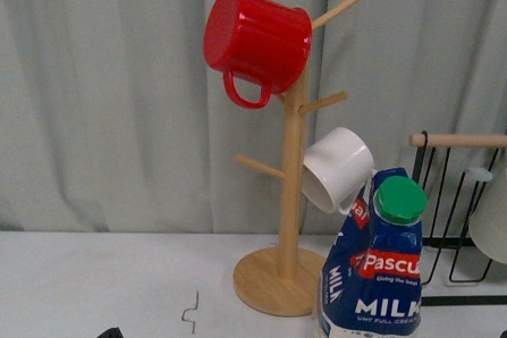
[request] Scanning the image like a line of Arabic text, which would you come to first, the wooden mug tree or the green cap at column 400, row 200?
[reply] the green cap
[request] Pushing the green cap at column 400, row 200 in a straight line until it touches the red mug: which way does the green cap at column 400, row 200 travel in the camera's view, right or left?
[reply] left
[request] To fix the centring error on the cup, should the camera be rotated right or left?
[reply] right
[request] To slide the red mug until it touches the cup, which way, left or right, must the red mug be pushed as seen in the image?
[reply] right
